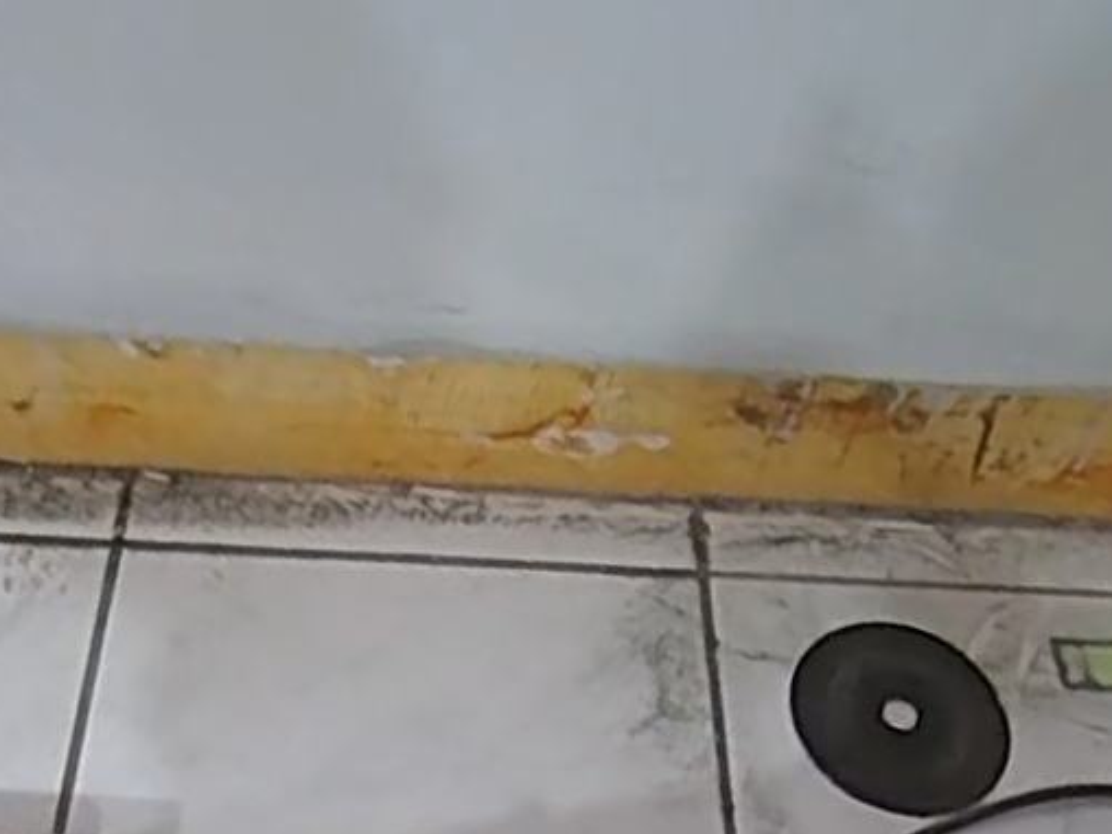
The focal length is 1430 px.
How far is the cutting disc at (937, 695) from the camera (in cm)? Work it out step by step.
Endpoints: (790, 719), (1008, 719)
Physical size ≈ 10.4 cm
Size in the image = 1008 − 790 = 218 px
Depth = focal length × physical size / size in the image = 1430 × 10.4 / 218 = 68.2 cm
